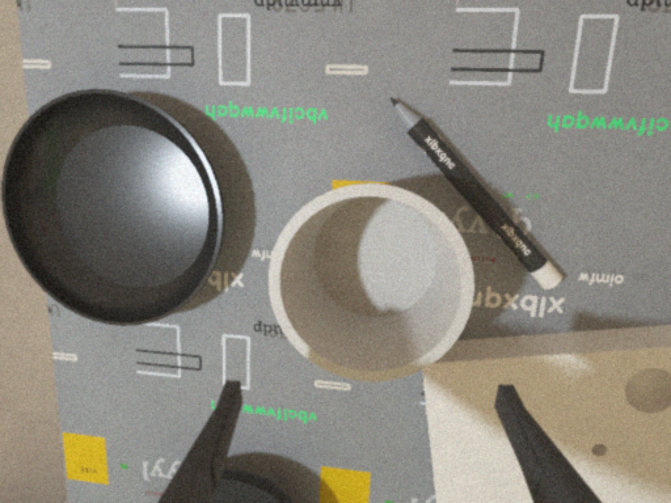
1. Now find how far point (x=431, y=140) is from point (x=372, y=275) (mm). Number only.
74
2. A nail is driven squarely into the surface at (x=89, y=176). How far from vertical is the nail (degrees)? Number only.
0
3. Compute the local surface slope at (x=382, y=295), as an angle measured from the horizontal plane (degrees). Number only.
0
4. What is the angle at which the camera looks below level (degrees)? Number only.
76
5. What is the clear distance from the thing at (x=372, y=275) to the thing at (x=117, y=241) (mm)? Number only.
39
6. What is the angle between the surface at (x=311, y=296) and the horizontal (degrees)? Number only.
84
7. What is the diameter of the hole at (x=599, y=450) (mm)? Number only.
7
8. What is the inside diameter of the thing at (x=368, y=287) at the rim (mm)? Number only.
74
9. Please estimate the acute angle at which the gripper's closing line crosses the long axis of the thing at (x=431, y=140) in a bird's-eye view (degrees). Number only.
47
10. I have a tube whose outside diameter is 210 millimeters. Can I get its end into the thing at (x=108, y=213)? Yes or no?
no
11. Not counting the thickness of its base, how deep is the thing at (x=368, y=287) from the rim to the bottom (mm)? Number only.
53
